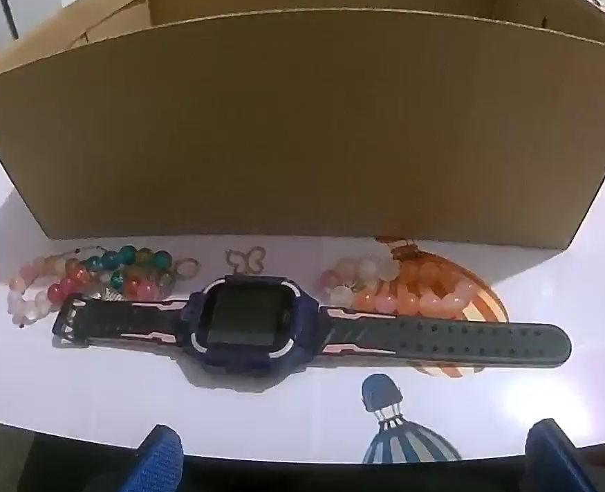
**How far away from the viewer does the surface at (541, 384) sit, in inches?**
5.7 inches

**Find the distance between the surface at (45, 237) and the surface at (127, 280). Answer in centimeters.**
8.7 centimeters

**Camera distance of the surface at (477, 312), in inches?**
6.7 inches

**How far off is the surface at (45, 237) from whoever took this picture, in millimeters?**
235 millimeters

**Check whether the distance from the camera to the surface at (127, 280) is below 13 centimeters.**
No

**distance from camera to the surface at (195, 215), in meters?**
0.206 meters

